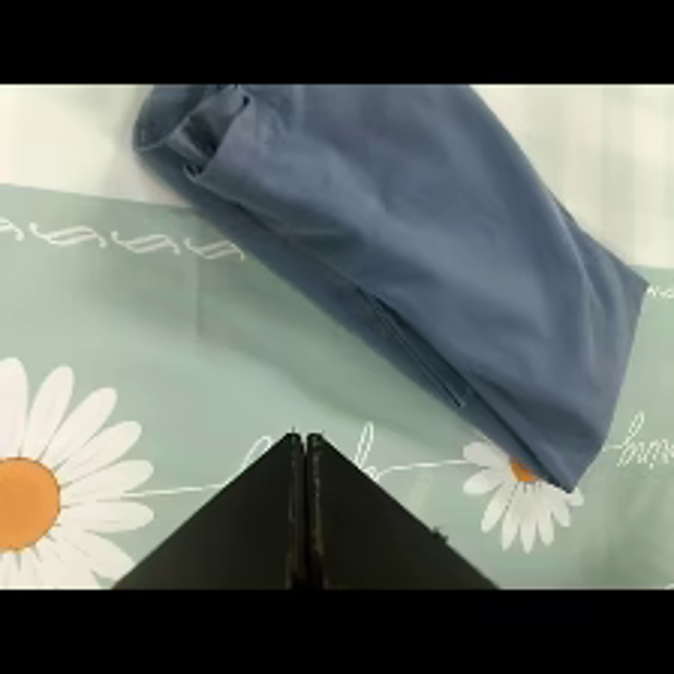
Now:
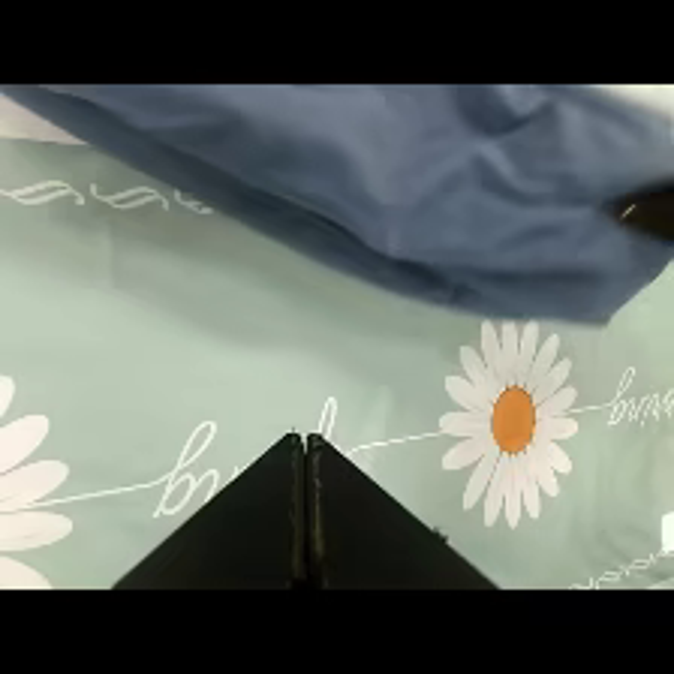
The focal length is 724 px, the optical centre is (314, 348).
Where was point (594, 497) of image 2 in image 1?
[604, 531]
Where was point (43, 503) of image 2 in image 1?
[131, 495]
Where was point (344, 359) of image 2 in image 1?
[382, 391]
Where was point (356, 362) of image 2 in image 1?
[392, 395]
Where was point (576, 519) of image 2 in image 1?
[586, 549]
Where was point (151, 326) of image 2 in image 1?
[225, 355]
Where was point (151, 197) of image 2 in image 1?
[232, 250]
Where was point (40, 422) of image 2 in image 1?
[134, 428]
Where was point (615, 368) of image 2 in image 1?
[626, 414]
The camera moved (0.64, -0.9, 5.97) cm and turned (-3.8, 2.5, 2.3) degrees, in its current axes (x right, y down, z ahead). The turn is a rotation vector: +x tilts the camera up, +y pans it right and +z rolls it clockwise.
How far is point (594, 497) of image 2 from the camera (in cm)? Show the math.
Match in image 1: (604, 531)
Lens distortion: small
With the camera's turn undone = (604, 531) rotated by (3.8, -2.5, -2.3) degrees = (570, 467)
Shift in y = 467 - 497 = -30 px
Pixels from centre = 467 - 348 = 119 px
Depth = (focal length * move down - pixels from centre * move ahead) / shift = (724 * (-0.9) - 119 * 5.97) / (-30) = (-651.6 - 710.43) / (-30) = -1362.03 / (-30) = 45.4 cm
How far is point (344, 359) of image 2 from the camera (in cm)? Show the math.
Match in image 1: (382, 391)
Lens distortion: small
With the camera's turn undone = (382, 391) rotated by (3.8, -2.5, -2.3) degrees = (351, 341)
Shift in y = 341 - 359 = -18 px
Pixels from centre = 341 - 348 = -7 px
Depth = (focal length * move down - pixels from centre * move ahead) / shift = (724 * (-0.9) - (-7) * 5.97) / (-18) = (-651.6 - (-41.79)) / (-18) = -609.81 / (-18) = 33.9 cm
